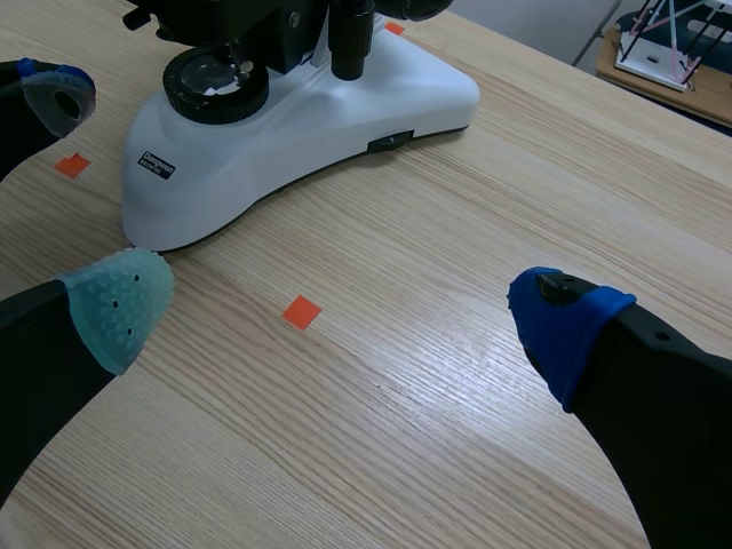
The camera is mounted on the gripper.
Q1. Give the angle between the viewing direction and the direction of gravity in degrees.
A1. 29

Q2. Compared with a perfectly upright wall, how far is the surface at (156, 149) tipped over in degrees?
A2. 71

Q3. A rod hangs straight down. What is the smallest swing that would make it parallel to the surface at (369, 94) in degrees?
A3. 72

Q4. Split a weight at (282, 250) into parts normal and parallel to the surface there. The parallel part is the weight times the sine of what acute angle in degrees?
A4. 0

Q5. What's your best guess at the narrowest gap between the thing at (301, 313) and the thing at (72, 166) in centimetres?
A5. 19.7

